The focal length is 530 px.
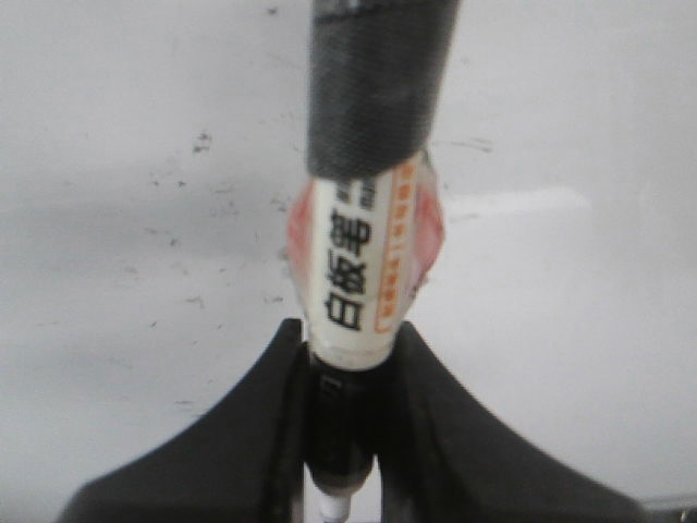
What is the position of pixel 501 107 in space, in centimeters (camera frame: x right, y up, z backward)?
(4.2, 3.5, -14.6)

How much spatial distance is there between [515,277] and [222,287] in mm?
104

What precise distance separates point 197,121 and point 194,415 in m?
0.15

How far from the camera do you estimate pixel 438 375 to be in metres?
0.09

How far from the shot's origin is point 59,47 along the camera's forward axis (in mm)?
131

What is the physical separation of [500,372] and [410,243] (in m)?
0.16

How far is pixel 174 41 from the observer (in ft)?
0.43

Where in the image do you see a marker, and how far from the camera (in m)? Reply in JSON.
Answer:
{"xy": [365, 218], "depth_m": 0.078}

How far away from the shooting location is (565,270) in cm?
19.0

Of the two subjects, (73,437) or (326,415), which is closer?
(326,415)

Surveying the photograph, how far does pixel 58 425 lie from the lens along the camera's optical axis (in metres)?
0.24

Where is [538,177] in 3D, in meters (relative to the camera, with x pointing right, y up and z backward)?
(0.057, 0.018, -0.163)

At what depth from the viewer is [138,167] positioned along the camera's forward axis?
154mm

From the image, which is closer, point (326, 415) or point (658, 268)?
point (326, 415)

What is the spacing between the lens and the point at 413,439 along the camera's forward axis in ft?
0.26

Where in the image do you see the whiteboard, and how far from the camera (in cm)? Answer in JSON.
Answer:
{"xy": [566, 361], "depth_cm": 22.6}

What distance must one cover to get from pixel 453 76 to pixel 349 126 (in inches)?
3.14

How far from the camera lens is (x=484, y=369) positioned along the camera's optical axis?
227mm

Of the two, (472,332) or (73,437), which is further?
(73,437)
